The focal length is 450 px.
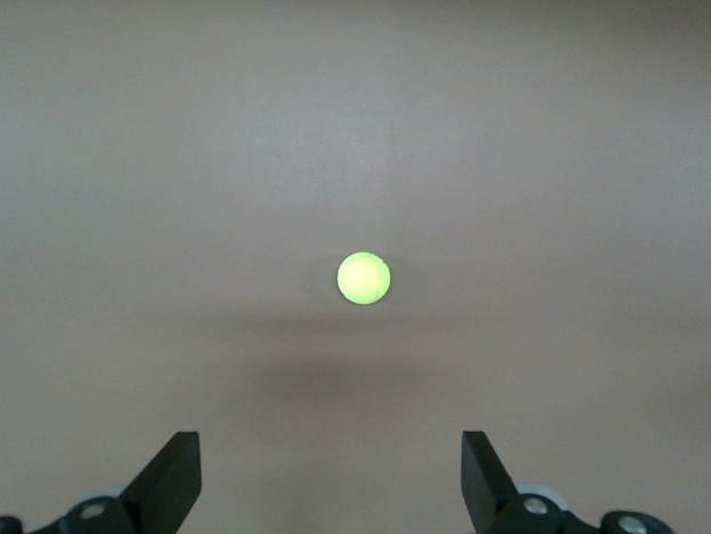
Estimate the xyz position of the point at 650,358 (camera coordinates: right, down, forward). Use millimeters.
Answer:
(413, 128, 610)

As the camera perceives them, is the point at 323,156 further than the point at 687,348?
No

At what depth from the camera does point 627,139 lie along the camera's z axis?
0.58 metres

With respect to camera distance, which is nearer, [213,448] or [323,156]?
[323,156]

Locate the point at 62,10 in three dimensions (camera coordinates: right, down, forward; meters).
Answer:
(-0.354, -0.309, 0.540)

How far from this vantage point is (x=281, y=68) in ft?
1.82

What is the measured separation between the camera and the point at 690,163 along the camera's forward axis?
0.58 m

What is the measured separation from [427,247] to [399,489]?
34.5 cm

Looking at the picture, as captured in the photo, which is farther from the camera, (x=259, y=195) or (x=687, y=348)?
(x=687, y=348)

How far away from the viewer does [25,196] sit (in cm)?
56.3

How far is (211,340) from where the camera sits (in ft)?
1.94

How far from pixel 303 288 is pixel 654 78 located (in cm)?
53.1

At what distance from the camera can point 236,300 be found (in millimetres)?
586

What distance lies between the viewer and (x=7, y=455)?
0.60 meters

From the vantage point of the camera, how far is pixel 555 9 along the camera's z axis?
21.82 inches

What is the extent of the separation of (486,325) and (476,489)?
1.607 ft

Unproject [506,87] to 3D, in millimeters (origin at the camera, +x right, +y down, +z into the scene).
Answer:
(192, -228, 564)

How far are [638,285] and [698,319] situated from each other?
103 mm

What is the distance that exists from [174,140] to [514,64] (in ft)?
1.44

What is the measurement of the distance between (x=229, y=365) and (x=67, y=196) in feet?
0.98

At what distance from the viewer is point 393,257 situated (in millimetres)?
586
